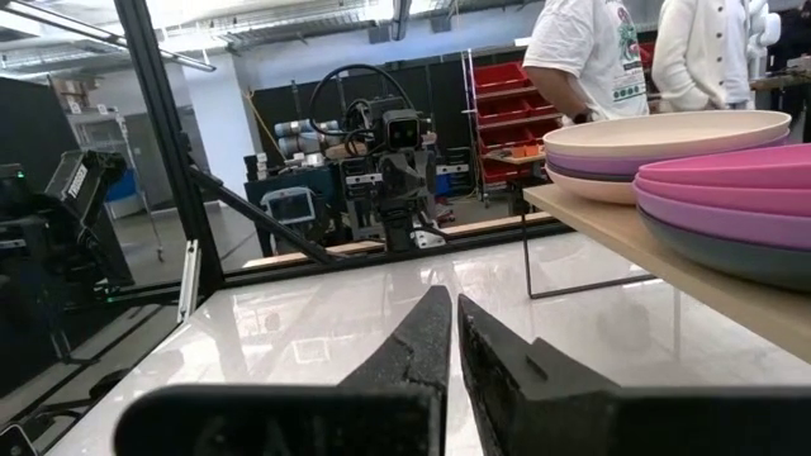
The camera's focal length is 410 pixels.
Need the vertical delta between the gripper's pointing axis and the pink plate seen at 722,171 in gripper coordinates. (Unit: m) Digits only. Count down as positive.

-0.019

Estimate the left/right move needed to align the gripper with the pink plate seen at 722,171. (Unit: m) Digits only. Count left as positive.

-0.120

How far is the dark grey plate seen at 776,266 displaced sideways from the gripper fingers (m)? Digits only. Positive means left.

-0.143

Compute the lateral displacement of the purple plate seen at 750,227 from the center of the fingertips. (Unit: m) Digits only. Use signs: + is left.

-0.132

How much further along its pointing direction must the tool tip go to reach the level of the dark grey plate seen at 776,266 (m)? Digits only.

0.059

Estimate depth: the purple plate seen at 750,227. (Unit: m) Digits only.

0.169

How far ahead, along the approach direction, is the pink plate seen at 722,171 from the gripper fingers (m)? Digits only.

0.071

